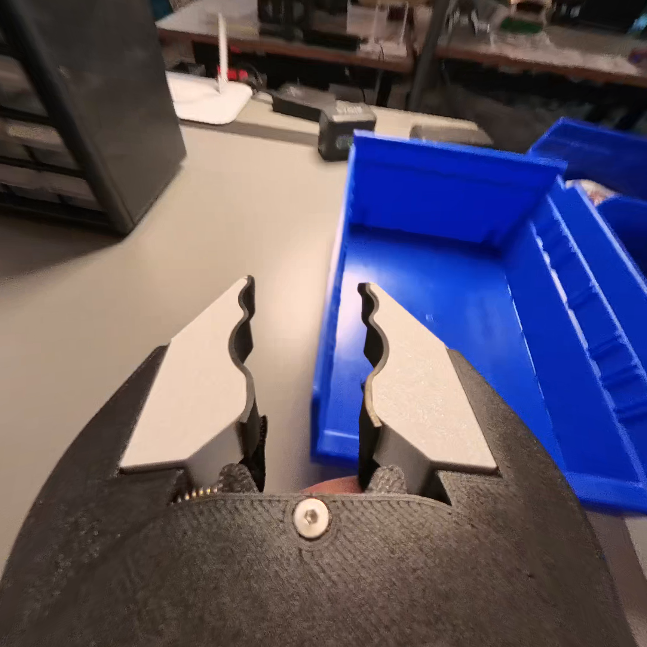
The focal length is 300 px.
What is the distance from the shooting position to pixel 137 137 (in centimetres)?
29.2

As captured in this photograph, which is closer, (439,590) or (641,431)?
(439,590)

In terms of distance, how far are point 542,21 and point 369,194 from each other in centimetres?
199.3

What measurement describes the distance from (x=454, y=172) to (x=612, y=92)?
1.859 m

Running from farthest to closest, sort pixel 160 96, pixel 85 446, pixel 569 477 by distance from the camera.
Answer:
1. pixel 160 96
2. pixel 569 477
3. pixel 85 446

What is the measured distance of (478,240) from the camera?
373mm

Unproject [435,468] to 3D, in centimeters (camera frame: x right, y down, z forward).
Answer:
(2.3, 3.0, 6.5)

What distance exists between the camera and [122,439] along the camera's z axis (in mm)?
65

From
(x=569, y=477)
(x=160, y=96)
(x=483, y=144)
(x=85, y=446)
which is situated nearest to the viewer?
(x=85, y=446)

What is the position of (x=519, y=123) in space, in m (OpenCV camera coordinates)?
(1.683, -1.728, 2.595)

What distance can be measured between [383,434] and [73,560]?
60mm

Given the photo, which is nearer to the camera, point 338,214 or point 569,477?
point 569,477

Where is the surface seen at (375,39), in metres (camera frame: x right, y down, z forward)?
(0.254, -1.407, 1.440)

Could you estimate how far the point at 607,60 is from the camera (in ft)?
4.502

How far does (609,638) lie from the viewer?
1.82 inches

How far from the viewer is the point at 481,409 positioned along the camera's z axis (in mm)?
78

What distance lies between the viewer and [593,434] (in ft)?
0.736

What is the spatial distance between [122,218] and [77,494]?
32.4 centimetres

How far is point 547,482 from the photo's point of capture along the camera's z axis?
0.209 ft

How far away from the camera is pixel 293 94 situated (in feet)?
1.676

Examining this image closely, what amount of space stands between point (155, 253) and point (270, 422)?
0.221 meters

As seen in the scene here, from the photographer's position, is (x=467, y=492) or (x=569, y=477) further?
(x=569, y=477)

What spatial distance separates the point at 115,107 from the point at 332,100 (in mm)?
384
